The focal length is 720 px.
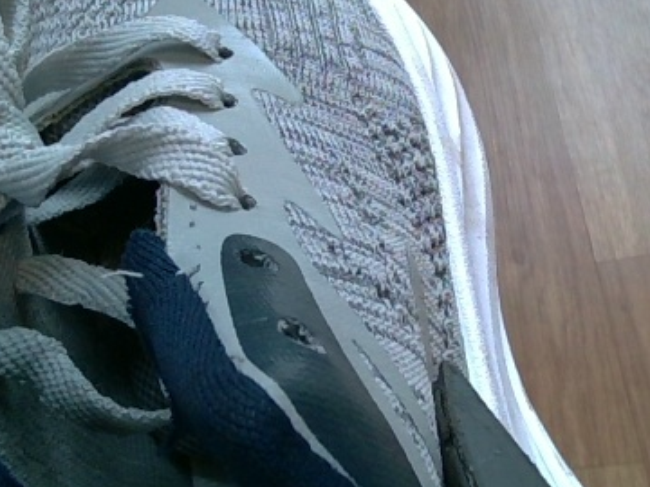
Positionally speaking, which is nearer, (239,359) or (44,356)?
(239,359)

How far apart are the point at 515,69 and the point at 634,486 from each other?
35.1 centimetres

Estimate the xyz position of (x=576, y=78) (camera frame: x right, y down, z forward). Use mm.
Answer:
(217, -142, 605)

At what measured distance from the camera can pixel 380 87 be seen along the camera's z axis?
0.426 feet

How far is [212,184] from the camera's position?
86mm

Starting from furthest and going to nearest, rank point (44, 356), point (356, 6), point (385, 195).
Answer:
point (356, 6)
point (385, 195)
point (44, 356)

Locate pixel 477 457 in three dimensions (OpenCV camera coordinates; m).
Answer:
(0.016, 0.022, 0.074)

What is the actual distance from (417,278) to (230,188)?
0.034 meters

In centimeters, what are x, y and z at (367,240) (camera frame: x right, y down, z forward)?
(0.6, 0.0, 10.0)

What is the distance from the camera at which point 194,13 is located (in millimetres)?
129

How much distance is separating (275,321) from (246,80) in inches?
2.12

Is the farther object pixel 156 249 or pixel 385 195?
pixel 385 195

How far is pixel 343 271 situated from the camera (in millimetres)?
89

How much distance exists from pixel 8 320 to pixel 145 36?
0.156 ft

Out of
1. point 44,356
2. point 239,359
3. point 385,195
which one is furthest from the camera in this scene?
point 385,195

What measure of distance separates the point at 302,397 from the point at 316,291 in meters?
0.017

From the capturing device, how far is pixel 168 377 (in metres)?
0.067

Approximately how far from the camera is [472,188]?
0.145 meters

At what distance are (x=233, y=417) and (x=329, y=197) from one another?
44mm

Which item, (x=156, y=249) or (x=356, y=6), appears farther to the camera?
(x=356, y=6)

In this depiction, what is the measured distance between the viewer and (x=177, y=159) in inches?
3.45

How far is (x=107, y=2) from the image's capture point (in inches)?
5.29

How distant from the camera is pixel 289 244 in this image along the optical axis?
0.277 ft
